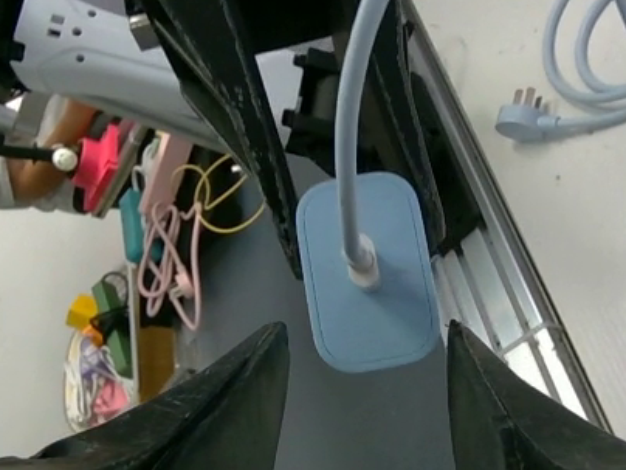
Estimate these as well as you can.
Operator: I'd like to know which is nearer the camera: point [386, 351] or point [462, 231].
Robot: Pretty sure it's point [386, 351].
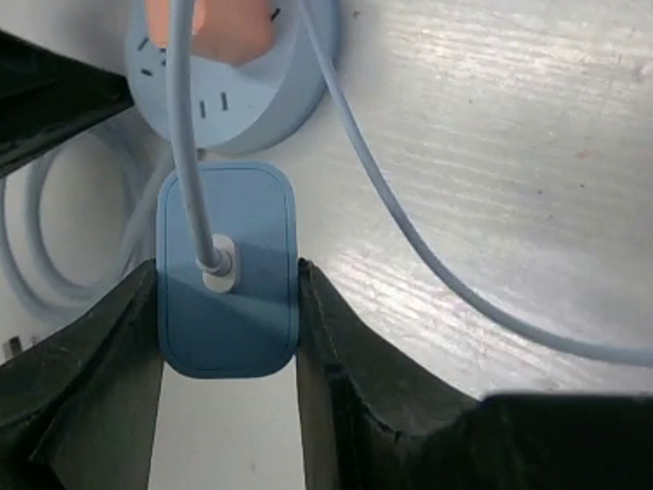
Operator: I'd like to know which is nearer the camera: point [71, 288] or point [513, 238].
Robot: Pretty sure it's point [513, 238].
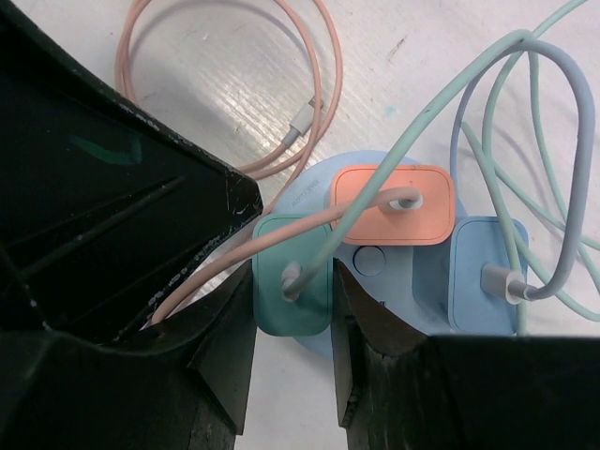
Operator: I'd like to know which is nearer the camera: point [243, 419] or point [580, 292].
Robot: Pretty sure it's point [243, 419].
